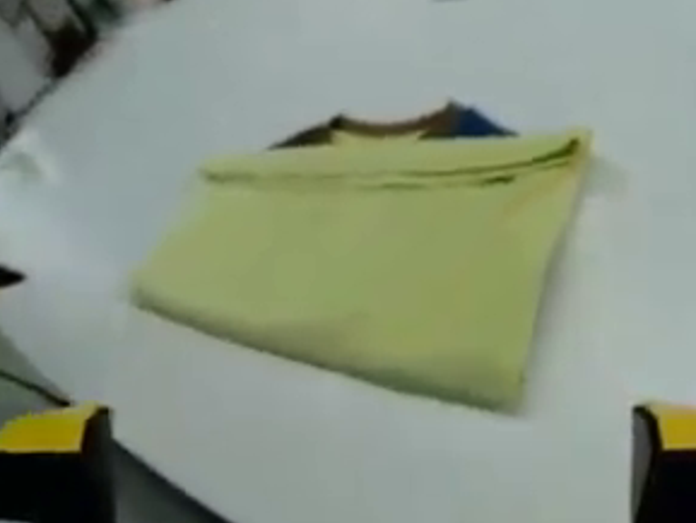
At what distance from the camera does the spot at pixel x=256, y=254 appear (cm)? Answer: Approx. 40 cm
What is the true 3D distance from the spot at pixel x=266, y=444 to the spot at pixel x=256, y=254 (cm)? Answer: Approx. 16 cm
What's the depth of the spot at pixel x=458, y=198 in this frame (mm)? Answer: Approx. 327 mm
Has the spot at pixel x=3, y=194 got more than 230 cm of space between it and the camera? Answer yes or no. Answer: No
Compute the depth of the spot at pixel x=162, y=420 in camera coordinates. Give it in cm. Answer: Approx. 34 cm
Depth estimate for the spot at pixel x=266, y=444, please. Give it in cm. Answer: Approx. 29 cm
